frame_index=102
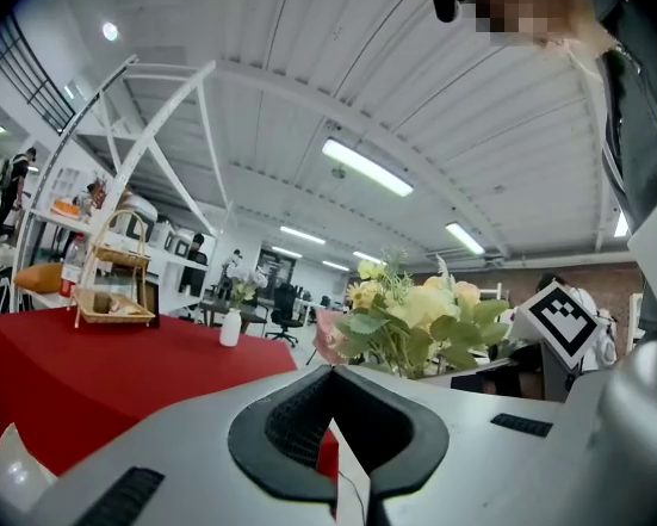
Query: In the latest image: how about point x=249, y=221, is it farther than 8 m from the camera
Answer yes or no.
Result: no
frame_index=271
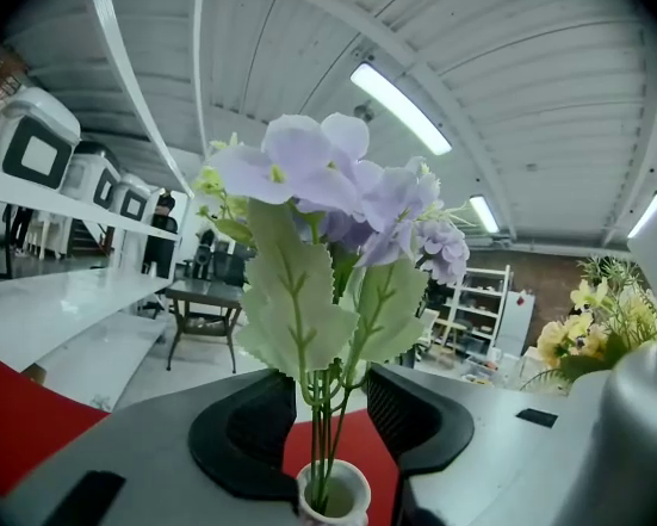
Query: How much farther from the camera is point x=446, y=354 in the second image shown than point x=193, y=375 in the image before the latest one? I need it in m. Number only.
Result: 2.61
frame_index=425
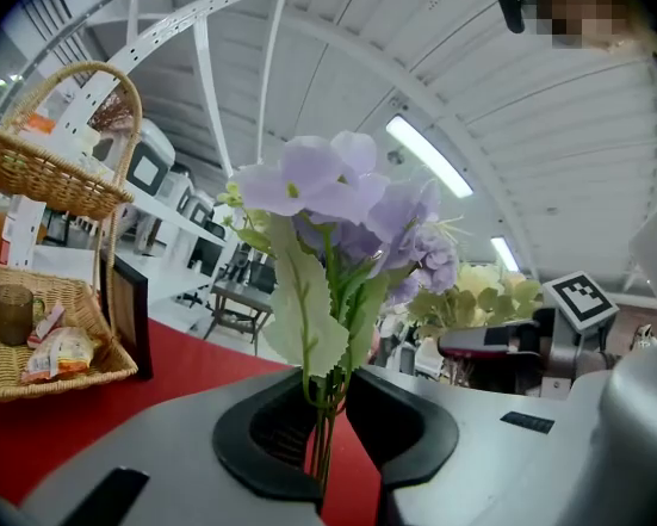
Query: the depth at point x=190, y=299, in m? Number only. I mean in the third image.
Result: 2.11
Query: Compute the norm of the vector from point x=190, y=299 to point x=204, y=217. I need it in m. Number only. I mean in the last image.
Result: 1.56
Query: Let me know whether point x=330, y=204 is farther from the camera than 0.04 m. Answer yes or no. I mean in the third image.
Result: yes
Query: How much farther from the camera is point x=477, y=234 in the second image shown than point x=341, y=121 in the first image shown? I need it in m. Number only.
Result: 1.78
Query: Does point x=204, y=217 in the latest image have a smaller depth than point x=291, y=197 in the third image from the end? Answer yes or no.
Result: yes
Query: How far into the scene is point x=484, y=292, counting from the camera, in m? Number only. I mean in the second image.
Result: 3.03
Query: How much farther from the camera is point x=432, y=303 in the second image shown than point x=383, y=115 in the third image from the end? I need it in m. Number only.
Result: 2.16
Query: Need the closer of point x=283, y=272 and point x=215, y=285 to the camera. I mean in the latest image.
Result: point x=283, y=272
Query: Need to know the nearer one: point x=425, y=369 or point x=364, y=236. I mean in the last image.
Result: point x=364, y=236
